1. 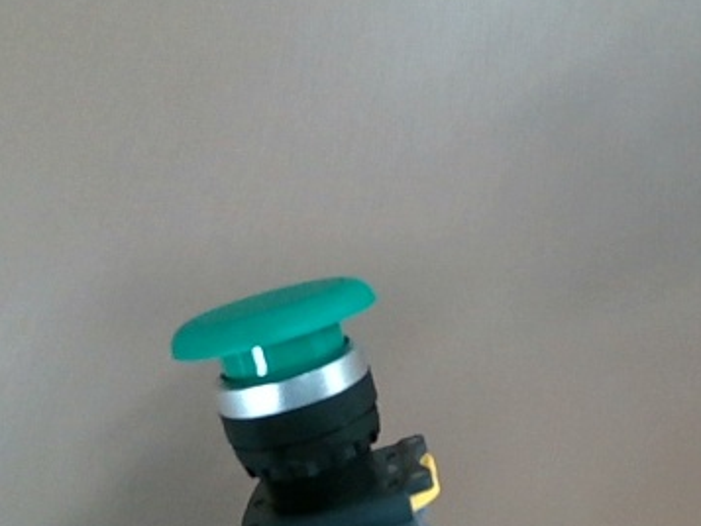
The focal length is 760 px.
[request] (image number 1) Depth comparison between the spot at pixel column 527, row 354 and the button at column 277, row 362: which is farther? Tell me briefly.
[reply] Probably the spot at pixel column 527, row 354.
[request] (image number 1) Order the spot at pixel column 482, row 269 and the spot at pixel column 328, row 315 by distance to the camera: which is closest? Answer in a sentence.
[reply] The spot at pixel column 328, row 315 is closest.
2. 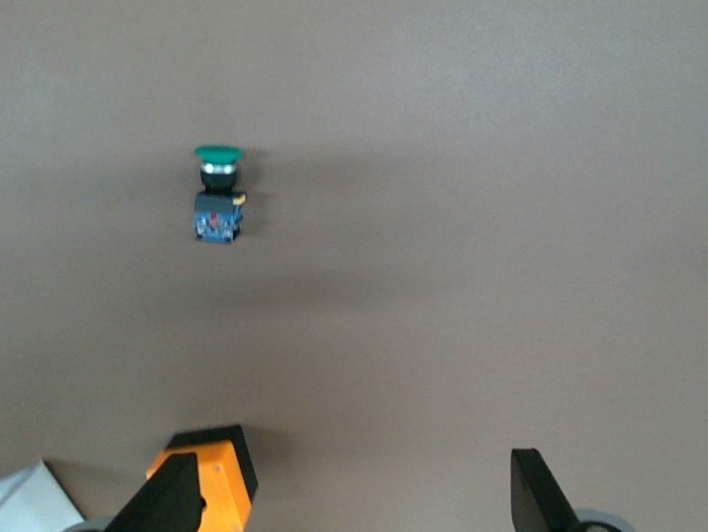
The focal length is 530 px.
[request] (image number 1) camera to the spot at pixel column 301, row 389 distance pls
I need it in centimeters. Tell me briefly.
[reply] Around 13.6 centimetres.
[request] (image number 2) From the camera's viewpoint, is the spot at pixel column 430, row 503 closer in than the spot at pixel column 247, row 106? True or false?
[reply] False.
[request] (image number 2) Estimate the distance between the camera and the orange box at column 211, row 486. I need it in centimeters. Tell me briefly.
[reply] 48.4 centimetres, roughly.
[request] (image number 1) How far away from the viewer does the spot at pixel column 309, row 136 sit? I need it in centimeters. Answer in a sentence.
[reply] I'd estimate 29.2 centimetres.
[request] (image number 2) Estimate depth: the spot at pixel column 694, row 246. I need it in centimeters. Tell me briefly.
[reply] About 45.2 centimetres.
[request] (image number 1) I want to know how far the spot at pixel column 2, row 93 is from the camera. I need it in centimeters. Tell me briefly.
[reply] Close to 28.9 centimetres.
